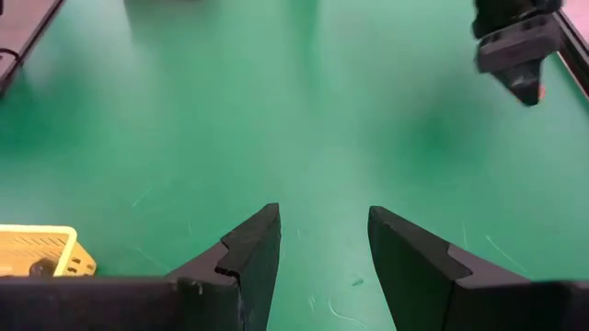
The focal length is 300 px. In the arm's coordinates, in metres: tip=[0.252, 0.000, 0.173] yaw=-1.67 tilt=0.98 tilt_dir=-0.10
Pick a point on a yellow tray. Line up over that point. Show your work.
Yellow tray: pixel (37, 241)
Spot straight below the gripper: (308, 307)
Offset right in the image ~ -0.210 m
Offset up in the image ~ 0.036 m
Image right, in the arm's axes = (cos(yaw), sin(yaw)) = (cos(-1.67), sin(-1.67)) = (-0.099, -0.995)
Image up, in the arm's axes = (-sin(yaw), cos(yaw)) = (0.995, -0.099)
Move = offset right * image right + offset up * image up = -0.210 * (-0.099, -0.995) + 0.036 * (0.995, -0.099) = (0.057, 0.205) m
New position = tip + move = (0.252, 0.000) + (0.057, 0.205) = (0.309, 0.205) m
Distance to move = sqrt(0.057**2 + 0.205**2) = 0.213 m
Already lined up (within 0.02 m)? 0.213 >= 0.02, so no
